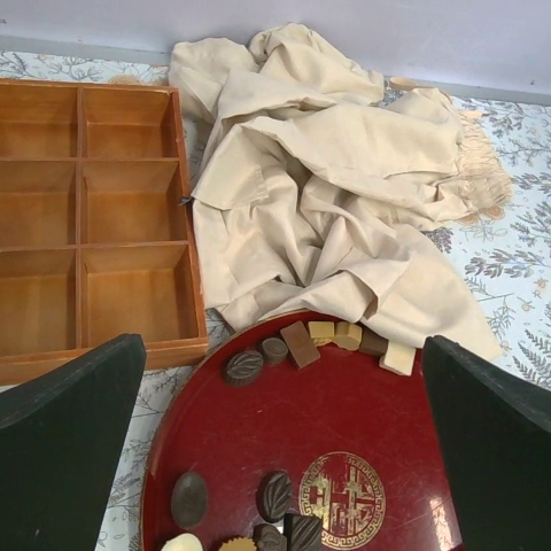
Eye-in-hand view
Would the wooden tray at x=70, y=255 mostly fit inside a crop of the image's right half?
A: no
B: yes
A

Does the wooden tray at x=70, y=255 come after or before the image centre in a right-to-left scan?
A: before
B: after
B

